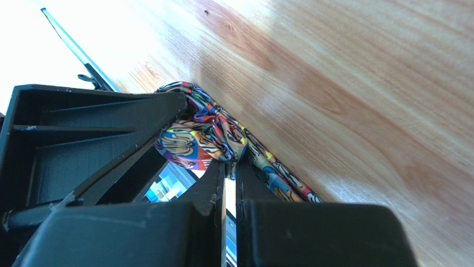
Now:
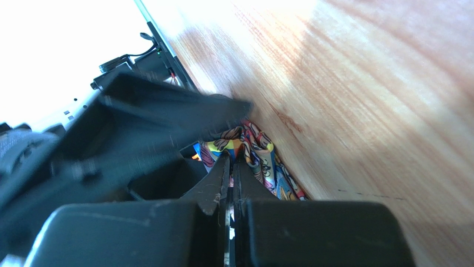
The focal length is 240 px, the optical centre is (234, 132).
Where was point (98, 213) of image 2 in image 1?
on the gripper
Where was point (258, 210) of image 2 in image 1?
on the gripper
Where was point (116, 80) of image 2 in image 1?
moved
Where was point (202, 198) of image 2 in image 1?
on the gripper
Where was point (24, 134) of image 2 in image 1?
out of view
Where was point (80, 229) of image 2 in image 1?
on the gripper
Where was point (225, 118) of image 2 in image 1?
moved
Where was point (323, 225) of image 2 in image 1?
on the gripper
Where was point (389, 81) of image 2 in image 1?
[351, 149]
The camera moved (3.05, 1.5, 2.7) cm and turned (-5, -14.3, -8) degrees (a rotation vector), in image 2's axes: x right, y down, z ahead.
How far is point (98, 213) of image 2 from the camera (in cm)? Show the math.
Match in image 1: it moves with the camera, so can't triangulate
Depth ≈ 3.4 cm
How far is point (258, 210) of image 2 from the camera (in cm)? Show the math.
Match in image 1: it moves with the camera, so can't triangulate
Depth ≈ 3.4 cm
